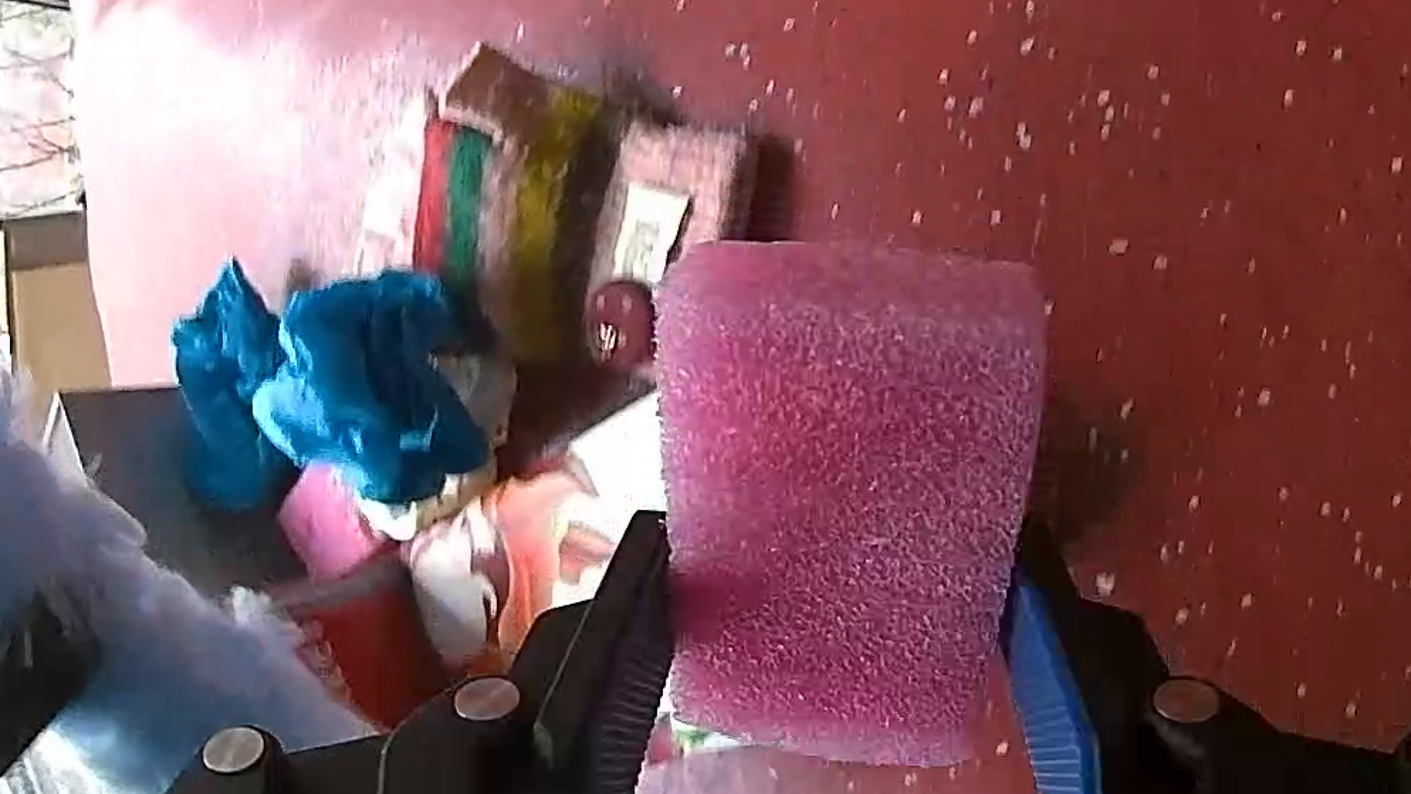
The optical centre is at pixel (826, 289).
Taking the camera as the origin, where is the pink sponge? Express it as x, y, z in centimeters along x right, y down, z forward.
Answer:
0.1, 1.0, 9.8
